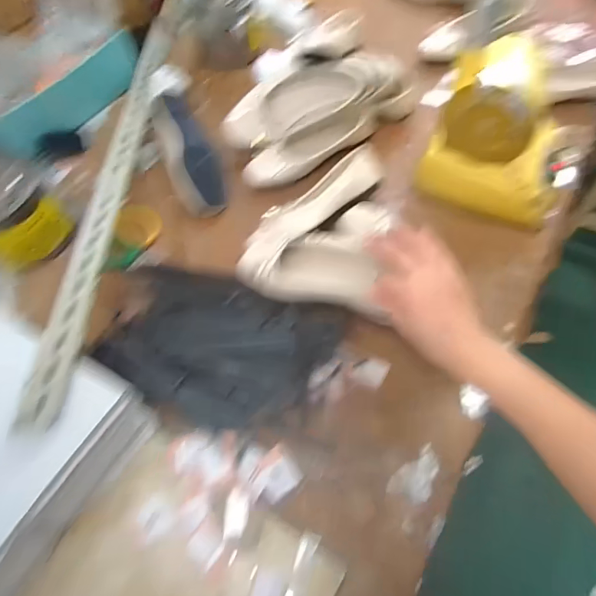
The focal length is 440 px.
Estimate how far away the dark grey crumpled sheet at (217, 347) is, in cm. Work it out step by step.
Endpoints: (127, 274), (340, 346)
Actual size ≈ 29.0 cm
Size in the image = sqrt((340 - 127)^2 + (346 - 274)^2) = 225 px
Distance from the camera = focal length * actual size / size in the image = 440 * 29.0 / 225 = 56.7 cm
